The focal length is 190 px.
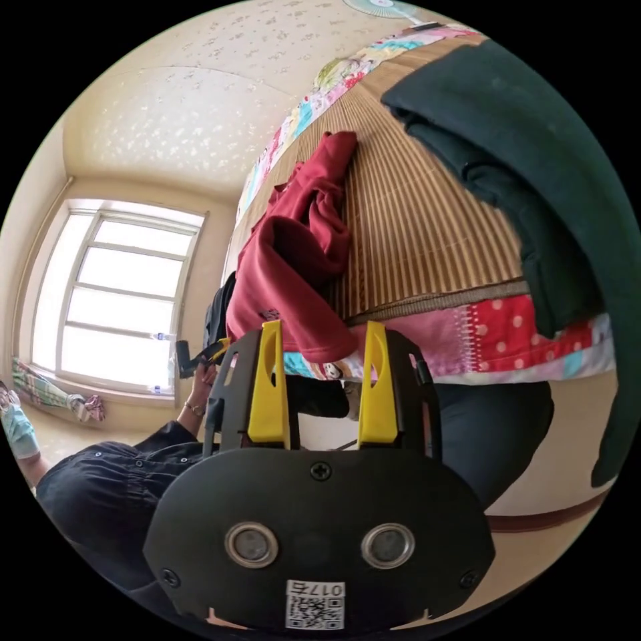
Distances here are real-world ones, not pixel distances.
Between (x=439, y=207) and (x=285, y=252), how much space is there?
0.175 m

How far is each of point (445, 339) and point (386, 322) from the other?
0.060 meters

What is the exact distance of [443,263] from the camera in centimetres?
13.8

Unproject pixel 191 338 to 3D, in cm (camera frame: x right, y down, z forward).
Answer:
(-117.7, 10.1, 147.2)

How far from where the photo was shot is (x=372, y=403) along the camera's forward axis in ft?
0.228

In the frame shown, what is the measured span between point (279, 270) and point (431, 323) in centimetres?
15.2

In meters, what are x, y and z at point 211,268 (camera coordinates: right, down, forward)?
(-1.104, -0.600, 1.645)

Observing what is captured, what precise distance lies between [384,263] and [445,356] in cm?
11.3

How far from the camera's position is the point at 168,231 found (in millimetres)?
1570

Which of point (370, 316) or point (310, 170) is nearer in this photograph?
point (370, 316)

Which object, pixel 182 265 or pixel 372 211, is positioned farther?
pixel 182 265

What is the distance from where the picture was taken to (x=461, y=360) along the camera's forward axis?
0.138 metres

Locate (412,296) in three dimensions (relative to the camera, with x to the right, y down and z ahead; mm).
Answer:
(85, -29, 160)

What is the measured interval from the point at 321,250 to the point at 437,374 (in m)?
0.192

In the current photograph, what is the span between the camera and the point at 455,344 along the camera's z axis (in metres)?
0.136

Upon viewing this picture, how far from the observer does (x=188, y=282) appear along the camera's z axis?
1.514 metres

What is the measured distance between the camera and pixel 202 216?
1.628 metres

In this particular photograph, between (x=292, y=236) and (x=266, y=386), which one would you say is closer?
(x=266, y=386)

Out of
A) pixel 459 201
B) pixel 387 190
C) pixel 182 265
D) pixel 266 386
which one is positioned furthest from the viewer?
pixel 182 265

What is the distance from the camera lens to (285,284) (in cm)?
18.3

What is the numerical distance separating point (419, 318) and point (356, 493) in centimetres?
15.1

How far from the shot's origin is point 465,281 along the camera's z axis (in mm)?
123

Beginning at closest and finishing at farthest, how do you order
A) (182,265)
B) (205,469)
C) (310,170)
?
(205,469) < (310,170) < (182,265)
